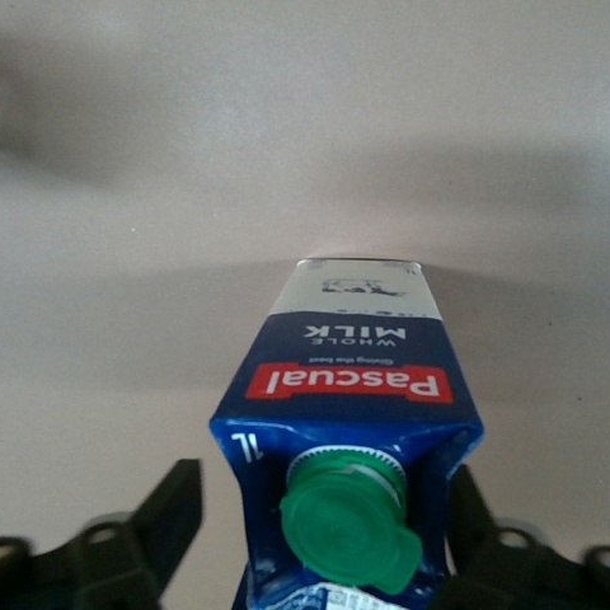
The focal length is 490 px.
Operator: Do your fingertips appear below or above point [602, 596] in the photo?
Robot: above
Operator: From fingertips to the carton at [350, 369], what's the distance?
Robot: around 1.9 inches
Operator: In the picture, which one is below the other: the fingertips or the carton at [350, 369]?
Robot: the fingertips
